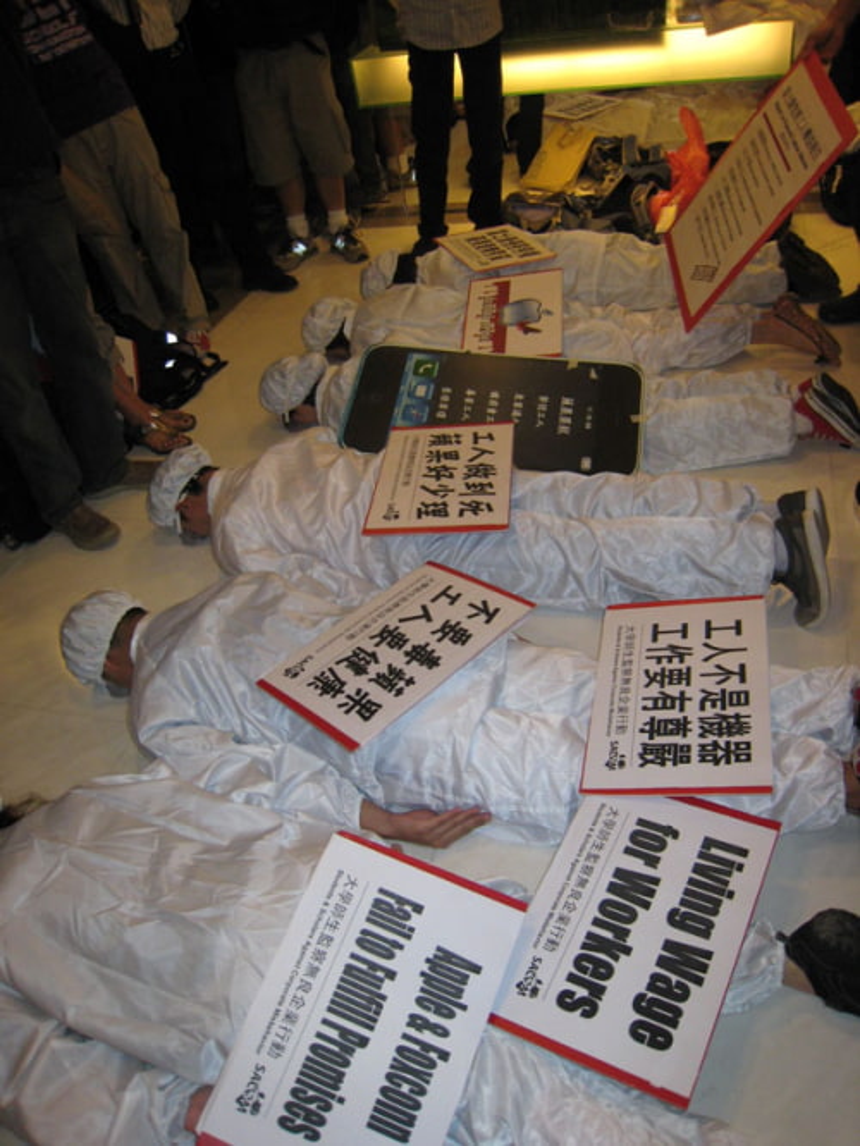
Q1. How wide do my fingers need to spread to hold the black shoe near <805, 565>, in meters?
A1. 0.120 meters.

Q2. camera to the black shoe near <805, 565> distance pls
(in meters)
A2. 2.423 meters.

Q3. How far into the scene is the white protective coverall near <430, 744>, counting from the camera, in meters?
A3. 2.159 meters.

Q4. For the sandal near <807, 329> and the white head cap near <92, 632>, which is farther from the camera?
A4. The sandal.

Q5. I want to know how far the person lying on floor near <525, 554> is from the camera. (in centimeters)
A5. 255.9 centimeters.

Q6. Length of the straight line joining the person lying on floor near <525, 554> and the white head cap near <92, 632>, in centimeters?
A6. 100.4 centimeters.

